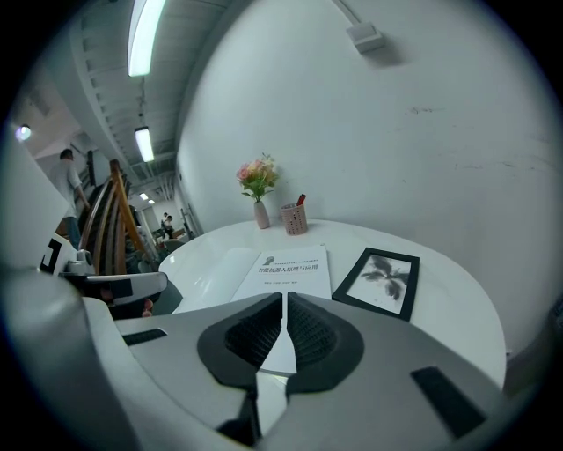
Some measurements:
Prompt: Quick one: depth of the book @ (285,265) (metres)?
Response: 0.284 metres.

Prompt: Identify whichever of the spot at pixel (175,131) and the spot at pixel (327,227) lies farther from the camera.
Response: The spot at pixel (175,131).

Prompt: Could you check if the spot at pixel (204,290) is closer to the camera than 0.4 metres? (Y/N)
Response: Y.

Prompt: Is the spot at pixel (318,201) at less than 0.2 metres from the camera? (Y/N)
Response: N.

Prompt: Find the difference in distance from the camera, the spot at pixel (384,232) versus the spot at pixel (320,249). In metres, please.
Response: 0.077 metres.

Prompt: is the spot at pixel (314,281) closer than 0.09 metres to the camera
(Y/N)
Response: N.

